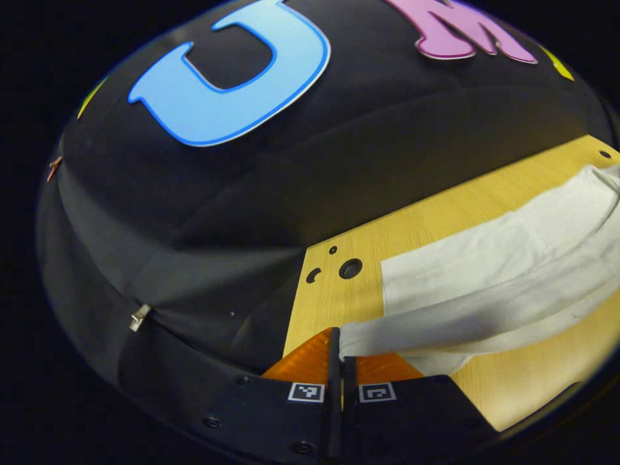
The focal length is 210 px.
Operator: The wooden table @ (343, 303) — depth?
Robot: 35.2 cm
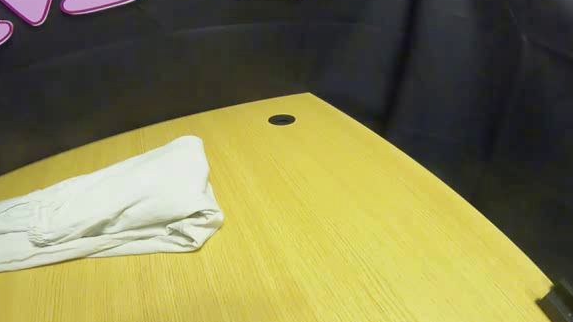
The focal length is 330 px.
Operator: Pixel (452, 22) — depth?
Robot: 61.0 cm
